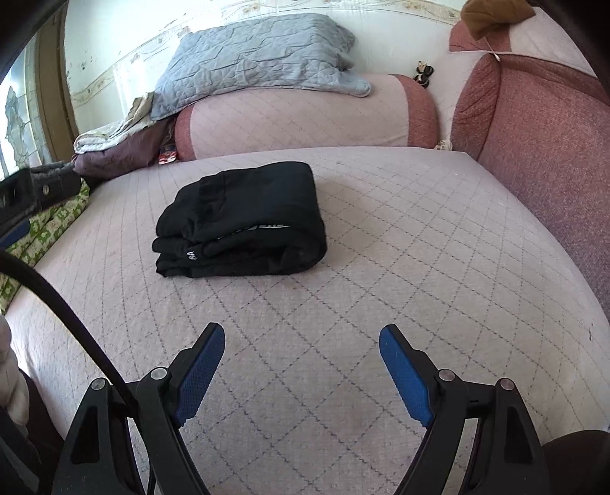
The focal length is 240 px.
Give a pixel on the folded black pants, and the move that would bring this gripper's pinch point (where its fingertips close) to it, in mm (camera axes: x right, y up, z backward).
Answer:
[244, 221], offset (-50, 71, -68)

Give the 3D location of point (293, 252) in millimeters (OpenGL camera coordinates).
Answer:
(-7, 8, -209)

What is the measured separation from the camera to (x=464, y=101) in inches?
16.52

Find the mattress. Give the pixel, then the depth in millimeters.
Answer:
(419, 236), 251 millimeters

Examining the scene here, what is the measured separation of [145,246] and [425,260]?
1.191 ft

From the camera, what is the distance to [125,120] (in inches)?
19.96

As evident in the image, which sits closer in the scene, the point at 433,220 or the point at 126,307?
the point at 126,307

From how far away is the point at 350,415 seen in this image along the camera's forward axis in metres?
0.123

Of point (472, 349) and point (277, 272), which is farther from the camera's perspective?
point (277, 272)

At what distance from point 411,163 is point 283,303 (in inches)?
15.94

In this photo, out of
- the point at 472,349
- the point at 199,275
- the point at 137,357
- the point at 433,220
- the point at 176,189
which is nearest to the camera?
the point at 472,349

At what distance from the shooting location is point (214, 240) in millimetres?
205

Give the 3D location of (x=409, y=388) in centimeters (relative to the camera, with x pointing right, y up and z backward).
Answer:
(4.2, -5.0, -7.4)

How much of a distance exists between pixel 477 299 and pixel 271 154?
50.8cm

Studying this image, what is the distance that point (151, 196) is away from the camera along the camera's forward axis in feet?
1.409

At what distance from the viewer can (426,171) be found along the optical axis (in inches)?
15.22

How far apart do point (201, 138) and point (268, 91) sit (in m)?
0.243

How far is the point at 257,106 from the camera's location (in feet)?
1.773

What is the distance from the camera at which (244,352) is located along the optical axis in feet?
0.549
